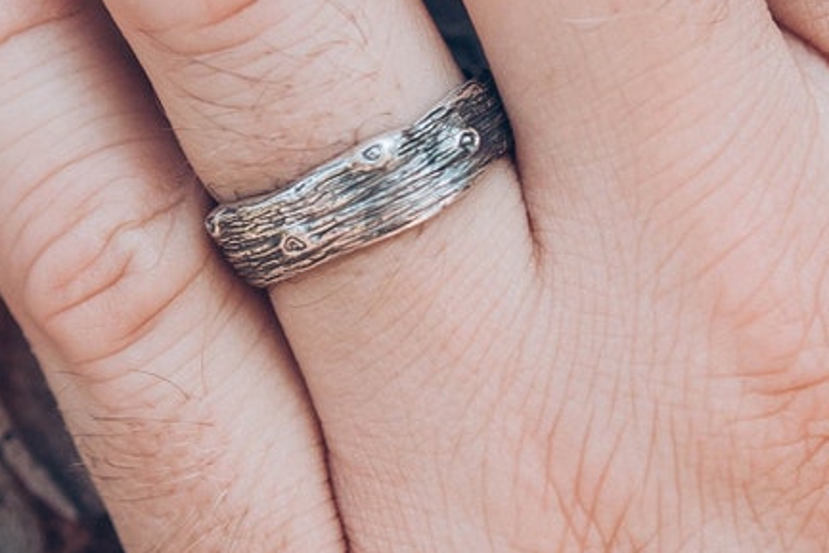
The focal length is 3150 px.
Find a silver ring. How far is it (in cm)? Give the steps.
Location: (366, 192)
Edge pixels: (224, 259), (508, 119)
Span in pixels = √((508 - 224)² + (259 - 119)²) = 317 px
Actual span ≈ 2.1 cm
Distance = focal length · actual span / span in pixels = 3150 · 2.1 / 317 = 20.9 cm
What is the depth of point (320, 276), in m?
0.211
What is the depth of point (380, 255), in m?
0.210
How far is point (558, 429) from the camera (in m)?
0.212
